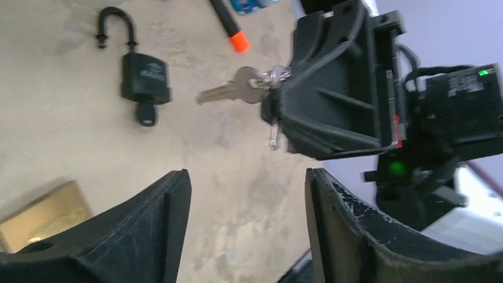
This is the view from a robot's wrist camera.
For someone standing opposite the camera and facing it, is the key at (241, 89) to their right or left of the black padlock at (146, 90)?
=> left
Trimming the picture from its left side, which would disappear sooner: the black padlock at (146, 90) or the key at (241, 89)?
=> the black padlock
